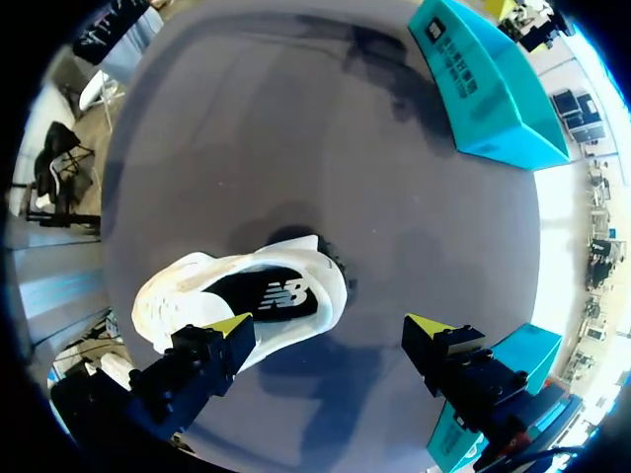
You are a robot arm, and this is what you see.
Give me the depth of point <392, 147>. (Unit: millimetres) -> approximately 258 mm
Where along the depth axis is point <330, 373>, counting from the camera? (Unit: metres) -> approximately 0.259 m
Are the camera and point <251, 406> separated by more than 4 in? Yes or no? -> yes
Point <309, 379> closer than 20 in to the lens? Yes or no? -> yes
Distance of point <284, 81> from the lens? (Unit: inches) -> approximately 9.7 in
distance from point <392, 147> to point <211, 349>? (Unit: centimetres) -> approximately 29.6 cm
